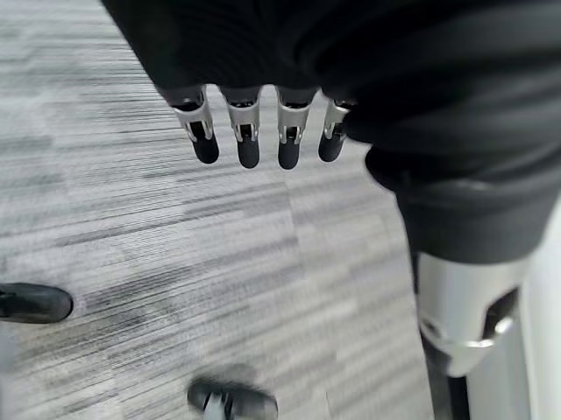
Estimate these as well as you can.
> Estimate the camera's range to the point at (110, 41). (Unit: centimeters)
roughly 55.3 centimeters
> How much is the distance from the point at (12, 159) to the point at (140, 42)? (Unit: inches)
roughly 23.9 inches
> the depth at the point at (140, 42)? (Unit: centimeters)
roughly 7.1 centimeters
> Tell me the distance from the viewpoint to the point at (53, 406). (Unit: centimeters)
roughly 49.7 centimeters
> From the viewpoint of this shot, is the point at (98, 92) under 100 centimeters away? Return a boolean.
true
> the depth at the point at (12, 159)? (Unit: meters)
roughly 0.480 meters
